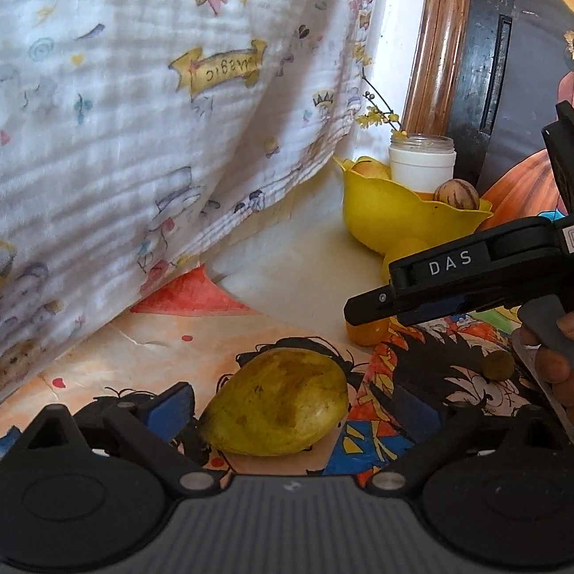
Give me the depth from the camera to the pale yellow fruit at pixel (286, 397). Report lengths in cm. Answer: about 13.4 cm
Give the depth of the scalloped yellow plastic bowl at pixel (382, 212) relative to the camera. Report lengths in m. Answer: about 0.338 m
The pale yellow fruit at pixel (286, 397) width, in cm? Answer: about 4.7 cm
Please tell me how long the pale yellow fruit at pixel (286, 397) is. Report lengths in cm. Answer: about 6.7 cm
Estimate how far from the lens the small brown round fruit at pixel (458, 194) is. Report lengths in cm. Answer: about 29.7 cm
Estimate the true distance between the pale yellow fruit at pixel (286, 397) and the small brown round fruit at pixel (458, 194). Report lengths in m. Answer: about 0.285 m
